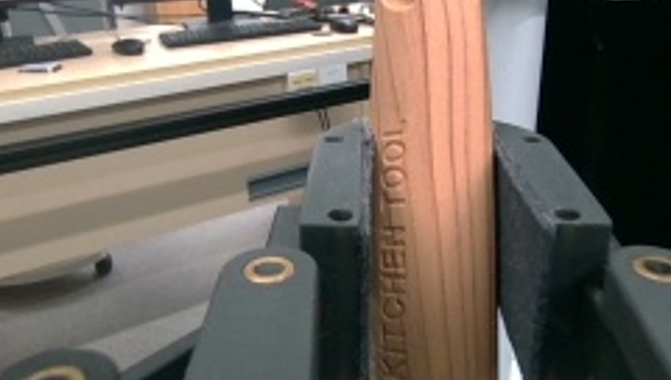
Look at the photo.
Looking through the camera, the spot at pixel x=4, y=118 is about 3.9 feet away.
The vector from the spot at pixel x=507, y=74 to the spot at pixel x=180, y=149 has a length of 4.4 feet.
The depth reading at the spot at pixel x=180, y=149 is 4.8 feet.
